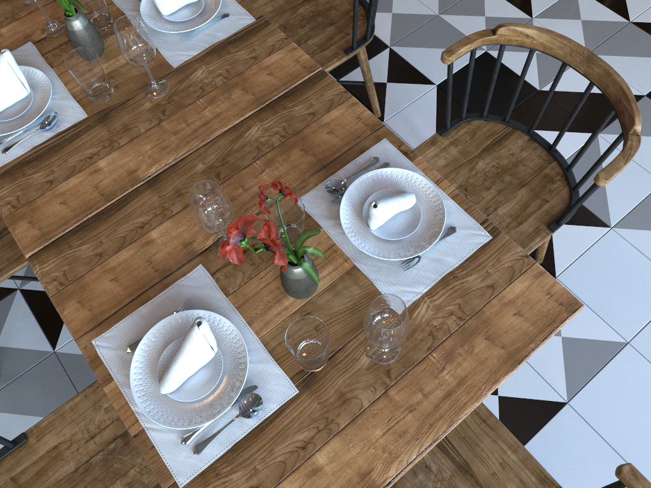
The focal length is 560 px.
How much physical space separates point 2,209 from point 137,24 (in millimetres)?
537

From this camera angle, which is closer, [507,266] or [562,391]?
[507,266]

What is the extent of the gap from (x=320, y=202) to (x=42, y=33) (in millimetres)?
973

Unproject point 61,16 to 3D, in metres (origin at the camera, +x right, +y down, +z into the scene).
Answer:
(-0.76, -0.58, 1.62)

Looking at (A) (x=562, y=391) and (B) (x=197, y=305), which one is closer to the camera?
(B) (x=197, y=305)

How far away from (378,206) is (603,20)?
203 cm

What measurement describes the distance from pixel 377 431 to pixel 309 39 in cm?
135

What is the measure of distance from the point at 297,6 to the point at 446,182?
1053mm

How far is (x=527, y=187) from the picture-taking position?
1609 millimetres

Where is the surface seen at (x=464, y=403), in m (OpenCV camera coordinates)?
(0.26, 0.35, 1.06)

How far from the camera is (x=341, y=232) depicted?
4.08ft

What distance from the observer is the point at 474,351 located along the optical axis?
111 centimetres

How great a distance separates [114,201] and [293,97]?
51cm

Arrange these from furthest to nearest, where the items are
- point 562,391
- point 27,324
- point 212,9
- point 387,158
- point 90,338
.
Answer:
point 27,324
point 562,391
point 212,9
point 387,158
point 90,338

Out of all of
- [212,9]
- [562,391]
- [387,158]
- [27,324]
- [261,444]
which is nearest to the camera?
[261,444]

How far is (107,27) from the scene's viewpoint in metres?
1.58

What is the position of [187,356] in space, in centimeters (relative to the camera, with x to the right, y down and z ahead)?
(-26, 25, 104)

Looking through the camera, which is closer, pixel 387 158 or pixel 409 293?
pixel 409 293

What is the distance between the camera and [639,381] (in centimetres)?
179

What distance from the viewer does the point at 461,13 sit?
2.61m

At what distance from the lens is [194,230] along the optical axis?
1.26m

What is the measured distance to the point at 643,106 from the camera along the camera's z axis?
7.57 feet

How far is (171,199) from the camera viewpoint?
51.4 inches
